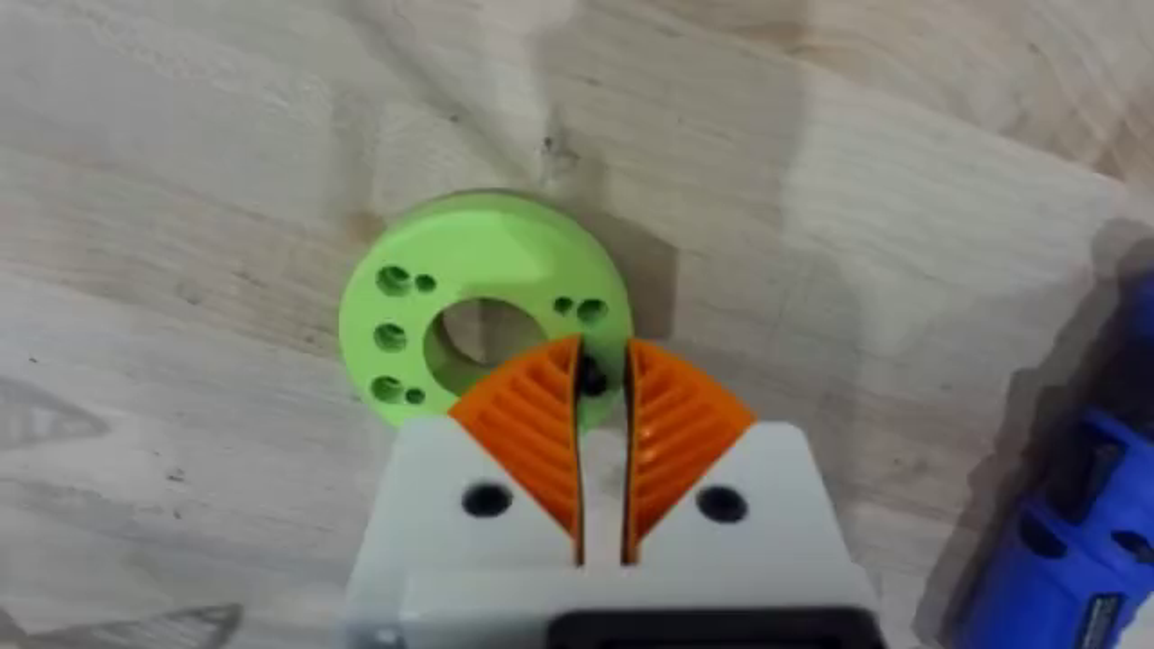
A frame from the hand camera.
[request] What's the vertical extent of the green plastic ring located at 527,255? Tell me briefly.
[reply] The green plastic ring located at 527,255 stands 23 mm high.
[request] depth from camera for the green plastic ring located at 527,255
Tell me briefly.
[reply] The green plastic ring located at 527,255 has a depth from the camera of 186 mm.
